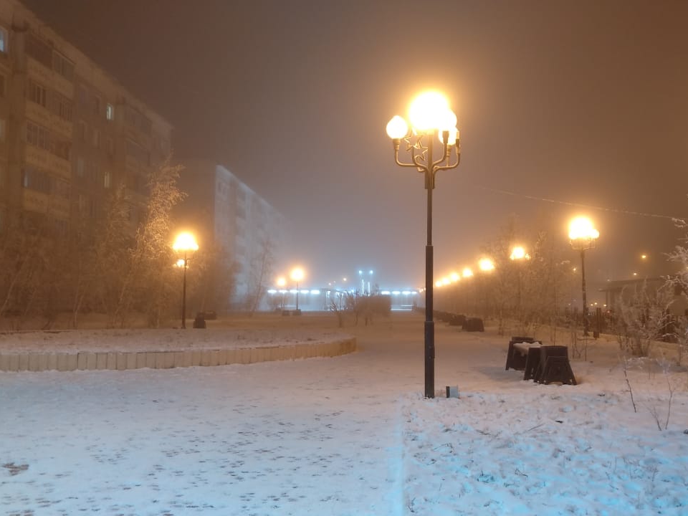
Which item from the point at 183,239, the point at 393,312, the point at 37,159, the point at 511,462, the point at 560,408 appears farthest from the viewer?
the point at 393,312

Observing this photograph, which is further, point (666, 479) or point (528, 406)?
point (528, 406)

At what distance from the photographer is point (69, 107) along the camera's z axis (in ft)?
137

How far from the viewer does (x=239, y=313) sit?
193 feet

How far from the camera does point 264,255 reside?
6650 cm

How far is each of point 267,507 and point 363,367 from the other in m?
9.79

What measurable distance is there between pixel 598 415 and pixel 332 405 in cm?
366

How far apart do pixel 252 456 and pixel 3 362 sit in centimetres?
911

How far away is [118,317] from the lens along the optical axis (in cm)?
2571

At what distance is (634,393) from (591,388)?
117cm

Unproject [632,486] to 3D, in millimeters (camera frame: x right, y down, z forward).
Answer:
(2160, 1717, 4539)

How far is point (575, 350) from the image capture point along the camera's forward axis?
1631 cm

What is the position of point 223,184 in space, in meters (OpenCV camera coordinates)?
(-14.98, -9.16, 79.13)

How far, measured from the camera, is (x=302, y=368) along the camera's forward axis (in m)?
13.7

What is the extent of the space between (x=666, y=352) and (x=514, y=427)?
38.9 ft

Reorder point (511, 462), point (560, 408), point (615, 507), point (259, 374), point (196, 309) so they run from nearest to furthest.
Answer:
point (615, 507) → point (511, 462) → point (560, 408) → point (259, 374) → point (196, 309)

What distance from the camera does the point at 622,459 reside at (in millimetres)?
5166

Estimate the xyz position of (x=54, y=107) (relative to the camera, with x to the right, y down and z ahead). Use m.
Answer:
(-17.74, -9.27, 39.69)

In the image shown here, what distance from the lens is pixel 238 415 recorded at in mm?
8234

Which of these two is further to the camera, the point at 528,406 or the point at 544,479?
the point at 528,406

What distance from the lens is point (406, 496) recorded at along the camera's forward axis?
461cm

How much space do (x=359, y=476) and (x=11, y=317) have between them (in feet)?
89.7

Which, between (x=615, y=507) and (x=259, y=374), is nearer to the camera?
(x=615, y=507)
